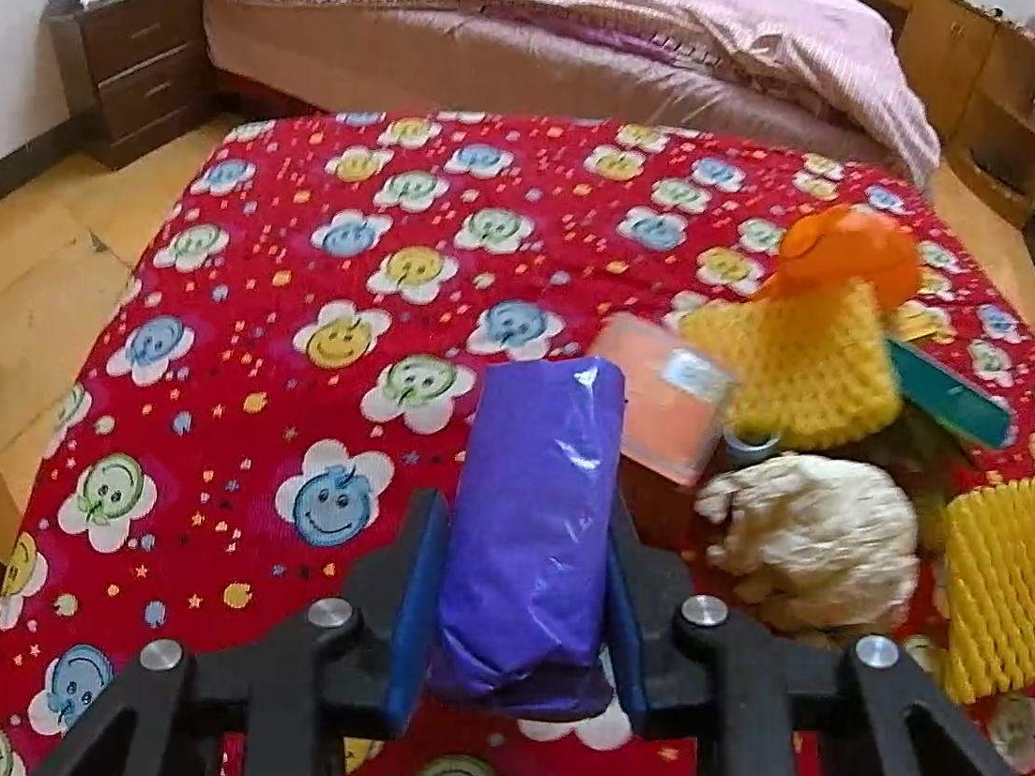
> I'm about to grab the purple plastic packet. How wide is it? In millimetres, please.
27 millimeters wide.
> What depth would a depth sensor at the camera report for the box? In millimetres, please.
It's roughly 157 millimeters from the lens.
